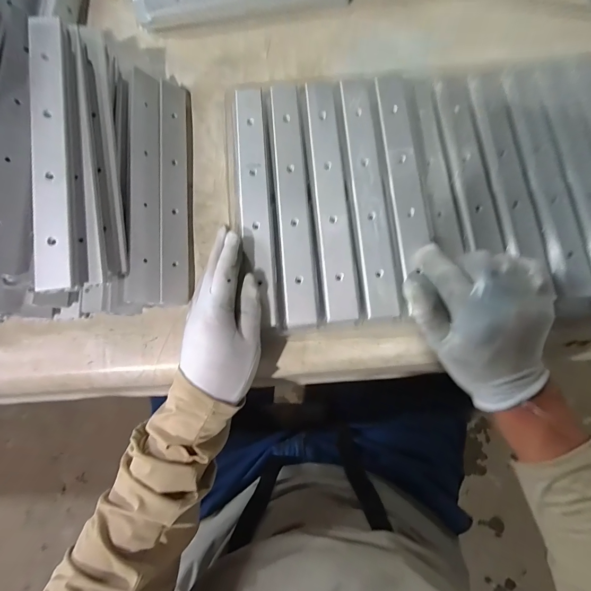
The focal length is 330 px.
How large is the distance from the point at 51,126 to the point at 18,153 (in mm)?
35

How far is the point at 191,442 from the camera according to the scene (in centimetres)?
27.1

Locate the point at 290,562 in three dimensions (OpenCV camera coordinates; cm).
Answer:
(-0.5, 24.5, 30.1)

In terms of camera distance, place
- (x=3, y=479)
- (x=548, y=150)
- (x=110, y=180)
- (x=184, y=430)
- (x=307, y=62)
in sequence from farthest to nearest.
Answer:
1. (x=3, y=479)
2. (x=307, y=62)
3. (x=548, y=150)
4. (x=110, y=180)
5. (x=184, y=430)

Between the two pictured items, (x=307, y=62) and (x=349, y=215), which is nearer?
(x=349, y=215)

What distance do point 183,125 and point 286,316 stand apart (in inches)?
10.18

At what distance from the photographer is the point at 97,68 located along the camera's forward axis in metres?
0.324

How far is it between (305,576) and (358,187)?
0.362 m

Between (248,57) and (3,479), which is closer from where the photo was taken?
(248,57)

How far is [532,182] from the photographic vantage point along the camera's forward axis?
1.121ft

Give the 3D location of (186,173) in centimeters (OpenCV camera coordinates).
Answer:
(-12.4, -13.9, 37.4)

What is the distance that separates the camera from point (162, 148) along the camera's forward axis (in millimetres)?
358

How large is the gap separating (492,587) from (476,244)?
1.071 meters

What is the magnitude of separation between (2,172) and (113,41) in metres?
0.253

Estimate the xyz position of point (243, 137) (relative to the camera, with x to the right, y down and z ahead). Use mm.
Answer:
(-55, -168, 348)

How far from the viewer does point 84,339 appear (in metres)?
0.346

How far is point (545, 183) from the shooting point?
1.115 ft

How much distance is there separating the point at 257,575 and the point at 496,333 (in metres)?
0.301

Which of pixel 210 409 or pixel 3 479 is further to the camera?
pixel 3 479

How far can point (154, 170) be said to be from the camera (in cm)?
34.9

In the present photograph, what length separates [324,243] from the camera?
32.4 centimetres

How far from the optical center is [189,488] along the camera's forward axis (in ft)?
0.893

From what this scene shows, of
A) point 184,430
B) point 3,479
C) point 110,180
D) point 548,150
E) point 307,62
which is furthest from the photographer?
point 3,479
